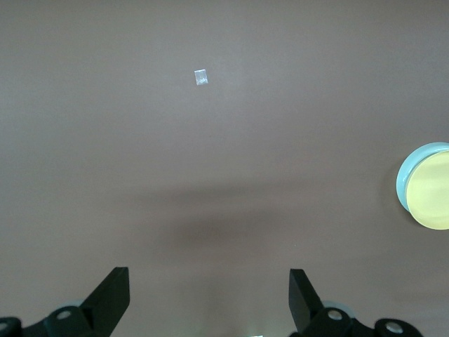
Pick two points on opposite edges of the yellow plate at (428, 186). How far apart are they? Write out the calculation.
True size: about 16.0 cm
Edge pixels: (427, 158), (427, 227)
Apparent size = 227 - 158 = 69 px
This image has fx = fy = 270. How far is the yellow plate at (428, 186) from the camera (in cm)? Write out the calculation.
Distance from the camera = focal length * true size / apparent size = 270 * 16.0 / 69 = 62.6 cm
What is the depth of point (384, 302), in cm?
68.1
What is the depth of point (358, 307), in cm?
68.1
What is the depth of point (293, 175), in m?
0.62
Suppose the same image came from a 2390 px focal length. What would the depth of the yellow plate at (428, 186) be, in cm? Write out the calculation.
Distance from the camera = focal length * true size / apparent size = 2390 * 16.0 / 69 = 554.2 cm
